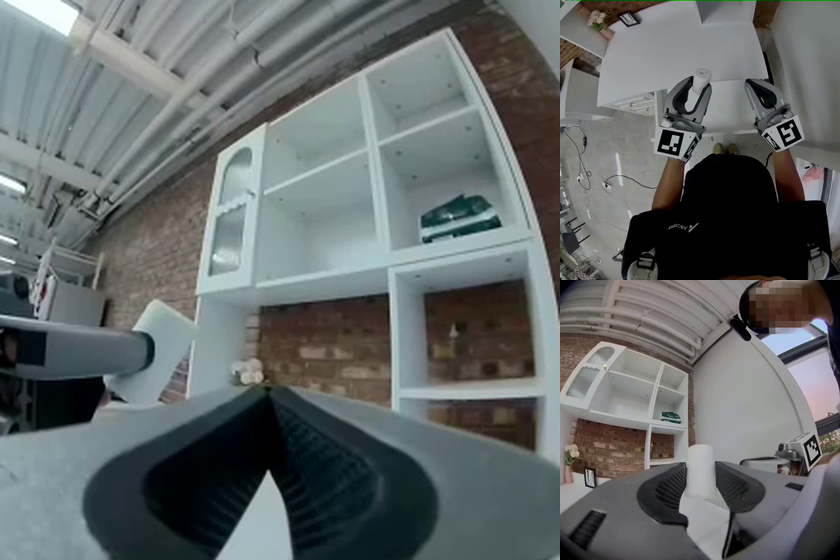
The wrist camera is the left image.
Q: Work out which of pixel (387, 156) and pixel (65, 154) is closer to the camera.
A: pixel (387, 156)
Q: Pixel (65, 154) from pixel (387, 156), distance in mm? No need to be exact.
A: 3743 mm
Q: In terms of distance to the camera, which is greater: pixel (338, 16) or pixel (51, 302)?
A: pixel (51, 302)
Q: If I drew a straight line from pixel (51, 302) to pixel (338, 16), how long would it be in mm? No need to be exact.
A: 3139 mm
